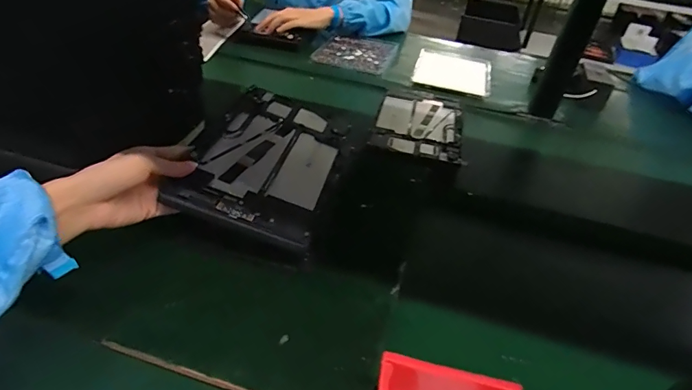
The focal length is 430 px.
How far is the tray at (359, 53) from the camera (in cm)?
101.7
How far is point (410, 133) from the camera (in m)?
0.739
